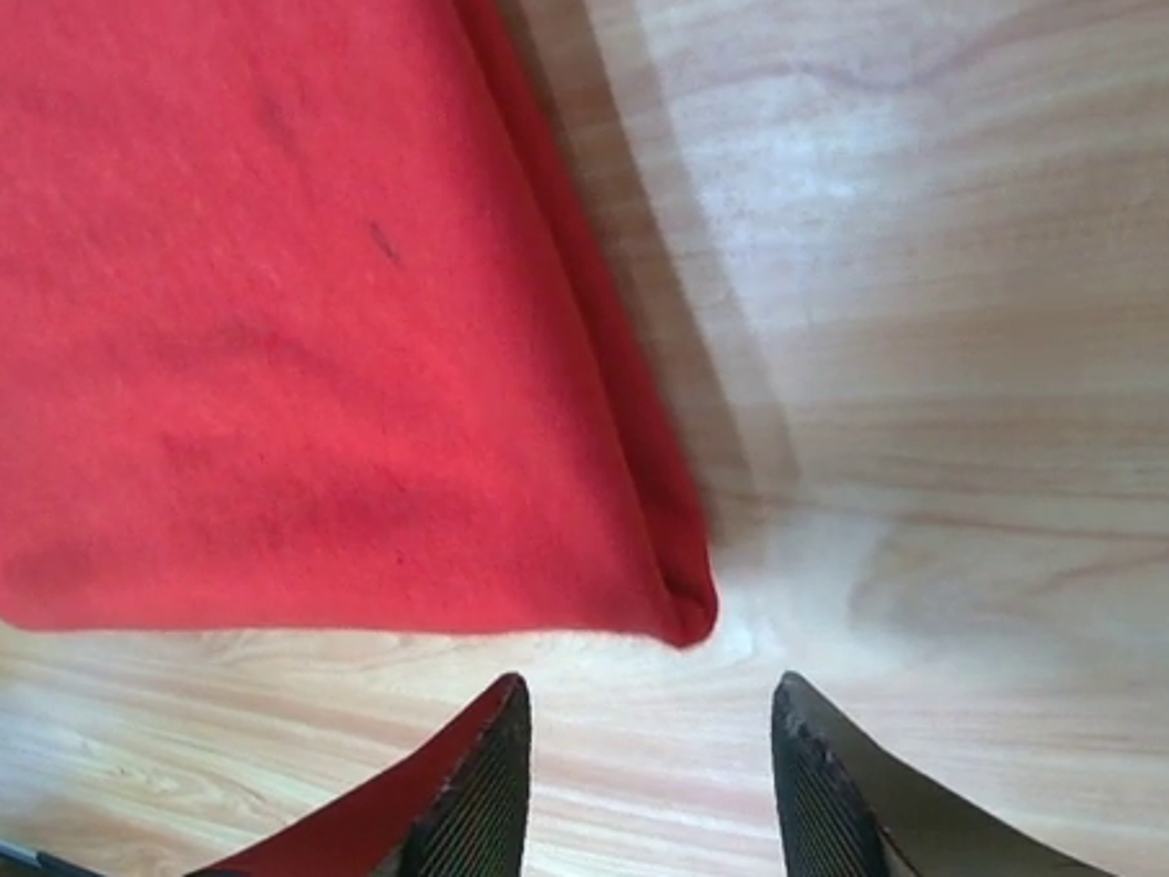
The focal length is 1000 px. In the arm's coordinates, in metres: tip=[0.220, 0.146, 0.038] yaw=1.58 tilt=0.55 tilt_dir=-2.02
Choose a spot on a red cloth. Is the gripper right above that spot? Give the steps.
Red cloth: at (238, 328)
Spot straight below the gripper: (715, 620)
Offset right in the picture ≈ -0.070 m
Offset up in the picture ≈ 0.046 m
Picture right, in the arm's axes = (cos(yaw), sin(yaw)) = (cos(1.58), sin(1.58)) = (-0.009, 1.000)
Picture up, in the arm's axes = (-sin(yaw), cos(yaw)) = (-1.000, -0.009)
Move = offset right × picture right + offset up × picture up = -0.070 × (-0.009, 1.000) + 0.046 × (-1.000, -0.009) = (-0.045, -0.070) m
Target = tip + move = (0.220, 0.146) + (-0.045, -0.070) = (0.175, 0.076) m
Length of the move = √((-0.045)² + (-0.070)²) = 0.083 m
Lined up (within 0.02 m)? 0.083 ≥ 0.02, so no
